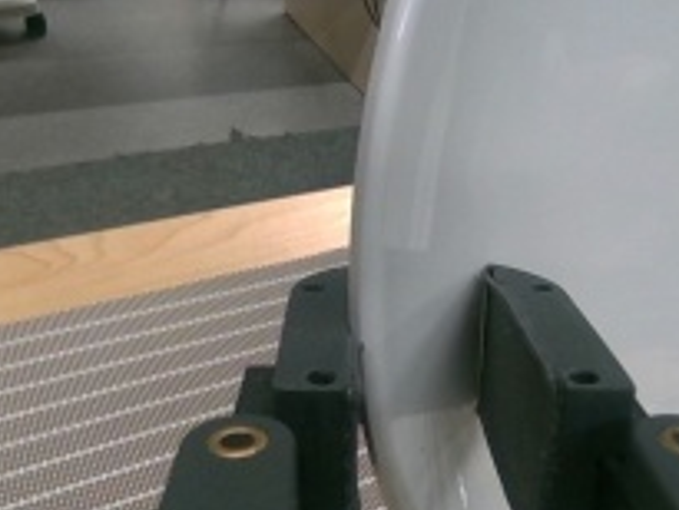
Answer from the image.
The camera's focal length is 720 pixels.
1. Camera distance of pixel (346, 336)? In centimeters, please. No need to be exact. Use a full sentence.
Measured from the camera, pixel (346, 336) is 9 centimeters away.
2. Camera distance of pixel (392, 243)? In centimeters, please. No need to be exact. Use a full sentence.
Measured from the camera, pixel (392, 243) is 9 centimeters away.
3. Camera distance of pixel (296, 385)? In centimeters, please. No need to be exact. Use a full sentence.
Measured from the camera, pixel (296, 385) is 8 centimeters away.
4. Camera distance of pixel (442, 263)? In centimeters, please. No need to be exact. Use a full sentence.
Measured from the camera, pixel (442, 263) is 10 centimeters away.
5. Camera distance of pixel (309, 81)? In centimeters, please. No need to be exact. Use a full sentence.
Measured from the camera, pixel (309, 81) is 178 centimeters away.
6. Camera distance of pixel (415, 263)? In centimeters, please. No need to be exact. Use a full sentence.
Measured from the camera, pixel (415, 263) is 9 centimeters away.
